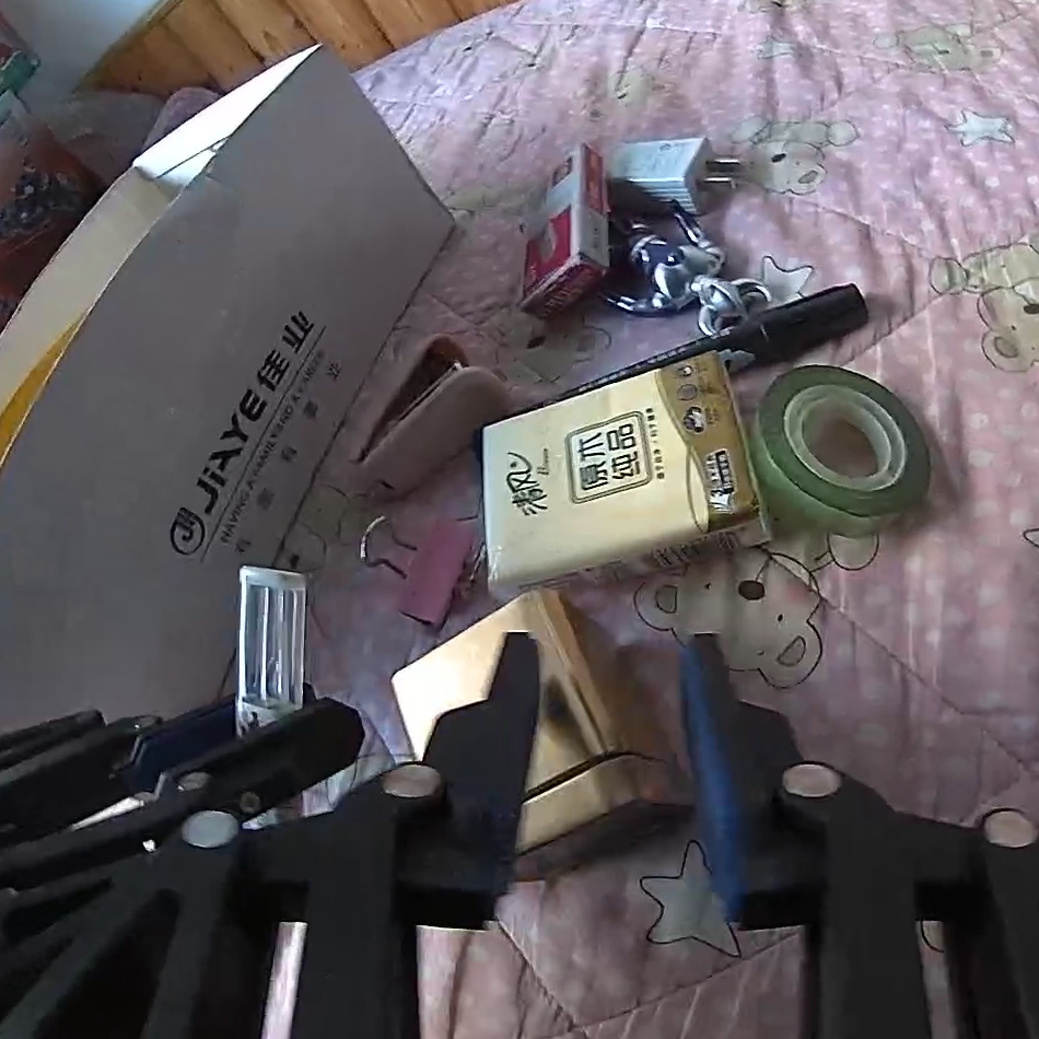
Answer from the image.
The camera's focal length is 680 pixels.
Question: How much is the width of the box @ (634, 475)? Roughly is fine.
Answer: Probably around 73 millimetres.

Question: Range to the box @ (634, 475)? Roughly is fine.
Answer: I'd say 172 millimetres.

